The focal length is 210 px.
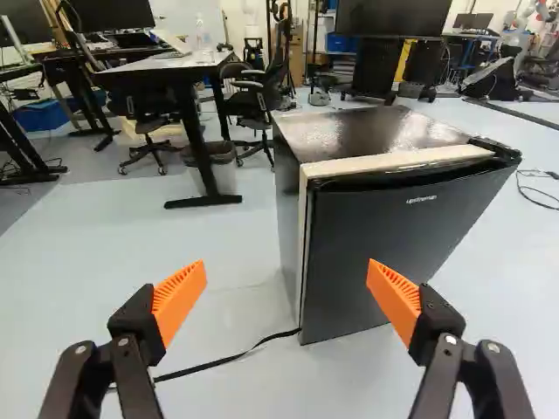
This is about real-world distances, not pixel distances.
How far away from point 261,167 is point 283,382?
65.65 inches

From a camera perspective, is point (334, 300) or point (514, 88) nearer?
point (334, 300)

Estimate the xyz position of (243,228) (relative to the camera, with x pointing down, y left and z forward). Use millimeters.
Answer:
(59, 300, 1383)

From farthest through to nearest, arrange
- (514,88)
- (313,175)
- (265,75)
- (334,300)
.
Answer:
(514,88) > (265,75) > (334,300) > (313,175)

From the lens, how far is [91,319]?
0.943m

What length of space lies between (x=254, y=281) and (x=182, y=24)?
4.053 m

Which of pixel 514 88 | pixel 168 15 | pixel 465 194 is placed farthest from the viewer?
pixel 514 88

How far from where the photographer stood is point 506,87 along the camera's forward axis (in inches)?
147.93

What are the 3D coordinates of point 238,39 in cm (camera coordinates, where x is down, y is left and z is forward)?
(-325.9, 91.2, 368.4)

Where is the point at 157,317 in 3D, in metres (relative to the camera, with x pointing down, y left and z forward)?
(0.055, 0.073, 0.115)

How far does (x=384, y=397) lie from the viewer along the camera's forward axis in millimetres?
742

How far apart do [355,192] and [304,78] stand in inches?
201.08

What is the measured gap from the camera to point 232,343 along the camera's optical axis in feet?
2.880

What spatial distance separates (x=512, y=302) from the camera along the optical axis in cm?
100.3

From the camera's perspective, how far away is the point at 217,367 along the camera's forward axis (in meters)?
0.815

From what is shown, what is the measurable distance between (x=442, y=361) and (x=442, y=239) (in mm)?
575

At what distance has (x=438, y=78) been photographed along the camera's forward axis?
367.7 centimetres

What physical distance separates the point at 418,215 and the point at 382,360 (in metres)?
0.692

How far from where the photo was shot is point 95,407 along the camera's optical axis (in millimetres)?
91

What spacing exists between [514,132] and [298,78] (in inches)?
150.08

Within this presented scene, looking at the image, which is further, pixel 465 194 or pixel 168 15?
pixel 168 15

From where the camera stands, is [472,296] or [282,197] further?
[472,296]

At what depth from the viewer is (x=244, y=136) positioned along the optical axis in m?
2.575
